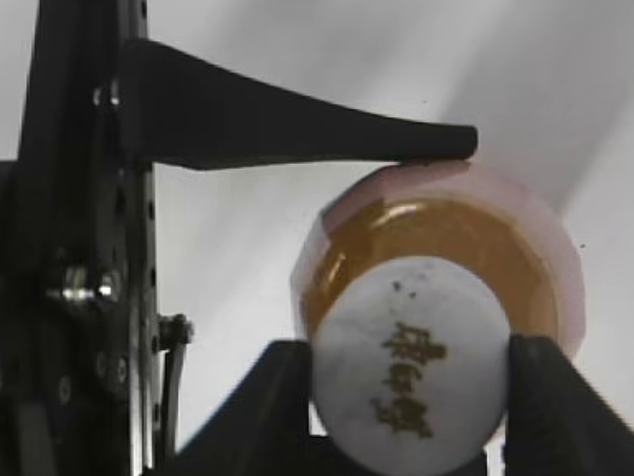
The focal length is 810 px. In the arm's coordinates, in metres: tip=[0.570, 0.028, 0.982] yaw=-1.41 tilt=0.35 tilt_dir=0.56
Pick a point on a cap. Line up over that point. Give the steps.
Cap: at (411, 367)
Where the gripper would land: (412, 399)
Error right in the image ≈ 0.000 m
Error up in the image ≈ 0.006 m
Image right, in the arm's axes = (cos(yaw), sin(yaw)) = (cos(-1.41), sin(-1.41)) = (0.160, -0.987)
Image up, in the arm's axes = (-sin(yaw), cos(yaw)) = (0.987, 0.160)
Move = error right · image right + error up · image up = 0.000 · (0.160, -0.987) + 0.006 · (0.987, 0.160) = (0.006, 0.001) m
Goal = tip + move = (0.570, 0.028) + (0.006, 0.001) = (0.576, 0.029) m
Length of the move = √(0.006² + 0.001²) = 0.006 m
Lined up to begin with (within 0.02 m)? 0.006 < 0.02, so yes
